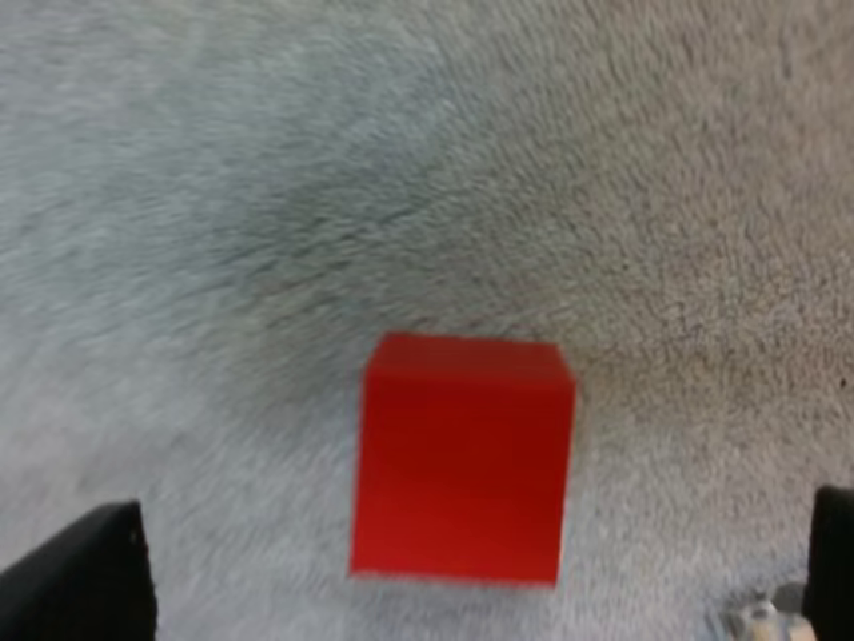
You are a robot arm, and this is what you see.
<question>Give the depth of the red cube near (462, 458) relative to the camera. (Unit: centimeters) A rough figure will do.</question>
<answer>I'd say 15 cm.</answer>
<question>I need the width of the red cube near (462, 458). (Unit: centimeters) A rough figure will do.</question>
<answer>Looks like 4 cm.</answer>
